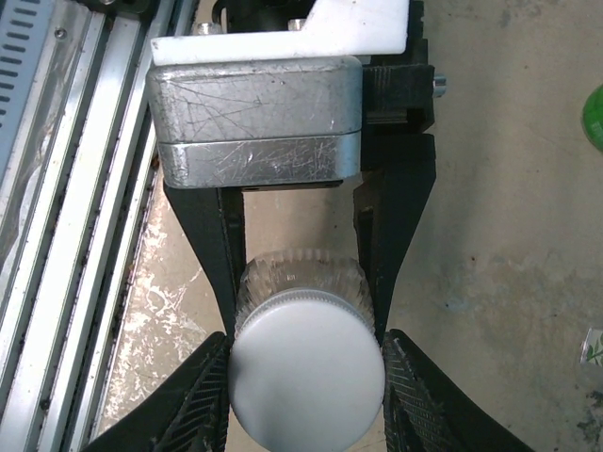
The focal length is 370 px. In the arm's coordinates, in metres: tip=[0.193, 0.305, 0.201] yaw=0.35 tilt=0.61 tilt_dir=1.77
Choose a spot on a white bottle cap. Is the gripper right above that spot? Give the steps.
White bottle cap: at (306, 386)
Where the gripper would land: (307, 349)
Error right in the picture ≈ -0.001 m
Error up in the picture ≈ -0.007 m
Picture right, in the arm's axes = (cos(yaw), sin(yaw)) = (cos(0.35), sin(0.35)) = (0.939, 0.343)
Picture up, in the arm's axes = (-sin(yaw), cos(yaw)) = (-0.343, 0.939)
Move = error right * picture right + error up * picture up = -0.001 * (0.939, 0.343) + (-0.007) * (-0.343, 0.939) = (0.001, -0.007) m
Target = tip + move = (0.193, 0.305) + (0.001, -0.007) = (0.194, 0.298) m
Distance to move = sqrt(0.001^2 + (-0.007)^2) = 0.007 m
Lined up (within 0.02 m)? 0.007 < 0.02, so yes
